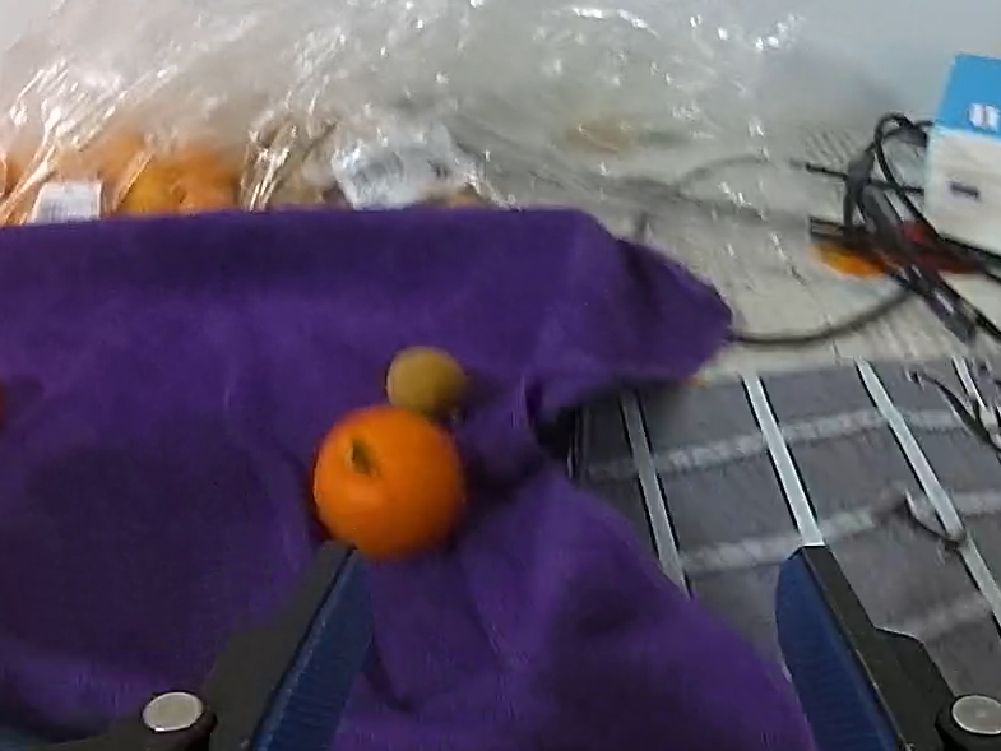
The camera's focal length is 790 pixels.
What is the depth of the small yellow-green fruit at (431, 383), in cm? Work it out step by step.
True size: about 2.6 cm
Edge pixels: (389, 368), (463, 395)
Size in the image = sqrt((463 - 389)^2 + (395 - 368)^2) = 79 px
Depth = focal length * true size / size in the image = 790 * 2.6 / 79 = 26.0 cm
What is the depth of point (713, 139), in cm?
36.7
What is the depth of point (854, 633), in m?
0.086
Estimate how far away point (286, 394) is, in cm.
26.4
